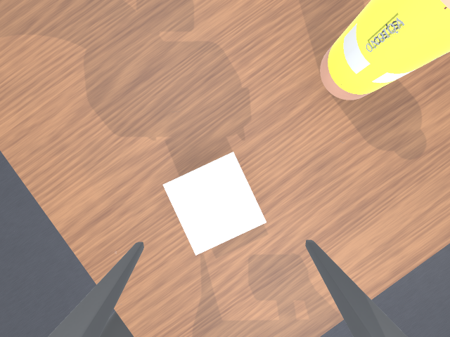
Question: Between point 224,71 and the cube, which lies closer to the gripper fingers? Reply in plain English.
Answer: The cube is the nearer one.

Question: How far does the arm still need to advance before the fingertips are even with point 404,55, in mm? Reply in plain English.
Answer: 57 millimeters more.

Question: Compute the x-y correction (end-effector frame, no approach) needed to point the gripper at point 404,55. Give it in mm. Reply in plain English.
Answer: The offset is 114 millimeters to the right and 96 millimeters up.

